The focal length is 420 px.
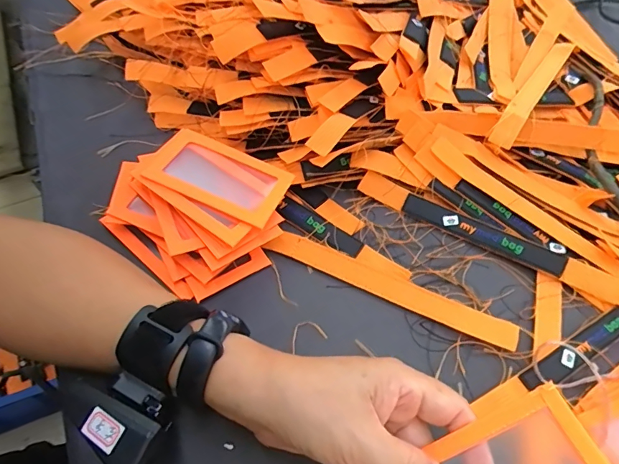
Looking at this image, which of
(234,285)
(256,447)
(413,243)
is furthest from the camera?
(413,243)

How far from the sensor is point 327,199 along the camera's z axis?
14.86 inches

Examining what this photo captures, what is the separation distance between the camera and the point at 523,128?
375 millimetres

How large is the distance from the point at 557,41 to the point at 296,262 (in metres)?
0.391

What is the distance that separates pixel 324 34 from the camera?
13.50 inches

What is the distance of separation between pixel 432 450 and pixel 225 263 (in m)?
0.181

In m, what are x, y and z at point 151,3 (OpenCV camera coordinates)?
(-0.150, -0.216, 0.401)

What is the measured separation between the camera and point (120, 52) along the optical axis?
0.440 metres

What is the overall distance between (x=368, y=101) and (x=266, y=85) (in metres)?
0.092

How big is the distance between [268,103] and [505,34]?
0.295 meters

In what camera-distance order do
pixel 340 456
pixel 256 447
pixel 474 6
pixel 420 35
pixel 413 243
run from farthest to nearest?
pixel 474 6 > pixel 420 35 > pixel 413 243 > pixel 256 447 > pixel 340 456

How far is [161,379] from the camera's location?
0.241m

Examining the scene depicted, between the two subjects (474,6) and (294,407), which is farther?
(474,6)

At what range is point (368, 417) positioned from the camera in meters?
0.220

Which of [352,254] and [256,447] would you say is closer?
[256,447]

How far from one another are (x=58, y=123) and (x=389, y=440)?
0.386m

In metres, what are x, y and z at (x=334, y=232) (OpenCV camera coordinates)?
(0.021, 0.000, 0.352)

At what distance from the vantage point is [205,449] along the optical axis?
0.264 metres

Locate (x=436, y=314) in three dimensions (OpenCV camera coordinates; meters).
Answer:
(0.098, 0.064, 0.325)

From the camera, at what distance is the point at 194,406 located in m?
0.269

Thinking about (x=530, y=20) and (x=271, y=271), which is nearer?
(x=271, y=271)

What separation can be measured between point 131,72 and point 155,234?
0.170m

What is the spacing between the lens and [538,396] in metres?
0.222
